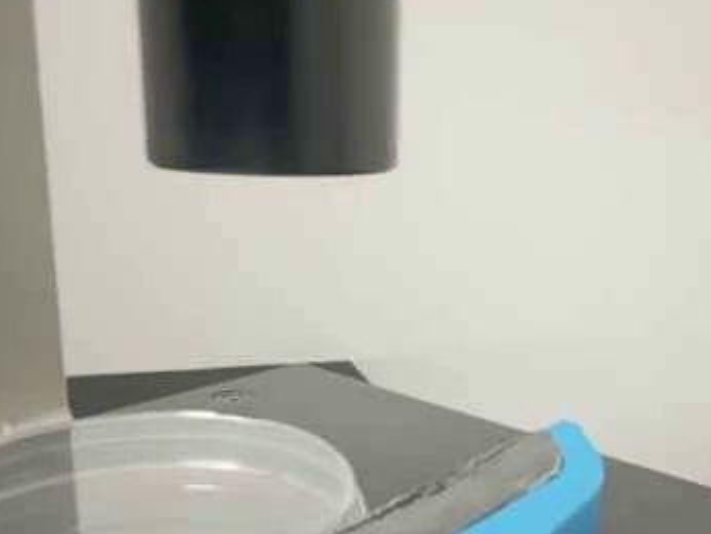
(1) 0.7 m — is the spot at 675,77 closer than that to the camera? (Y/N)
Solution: Y
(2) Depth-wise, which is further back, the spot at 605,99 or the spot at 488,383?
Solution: the spot at 488,383
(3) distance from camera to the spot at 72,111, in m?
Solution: 0.645 m
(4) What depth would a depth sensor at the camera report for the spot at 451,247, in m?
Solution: 0.450 m
